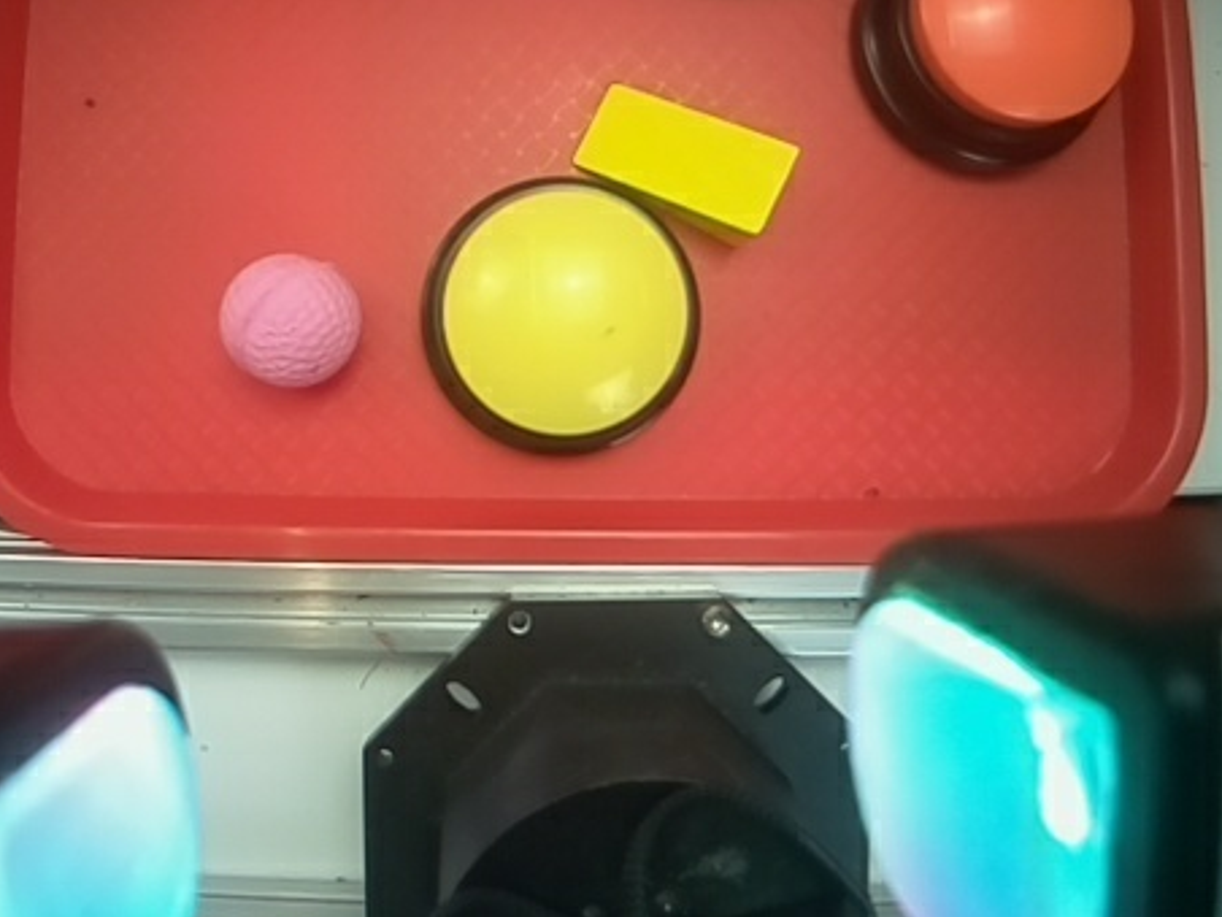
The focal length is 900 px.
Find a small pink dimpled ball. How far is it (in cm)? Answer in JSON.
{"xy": [287, 317], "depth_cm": 25.6}
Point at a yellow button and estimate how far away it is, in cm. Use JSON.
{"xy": [558, 312], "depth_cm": 25.5}
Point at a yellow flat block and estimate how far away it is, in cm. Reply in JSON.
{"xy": [688, 155], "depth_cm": 28.2}
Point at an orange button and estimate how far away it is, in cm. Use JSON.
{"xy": [1017, 20], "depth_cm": 26.4}
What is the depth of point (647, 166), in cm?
28.5
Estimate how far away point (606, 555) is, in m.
0.278
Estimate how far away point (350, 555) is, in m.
0.279
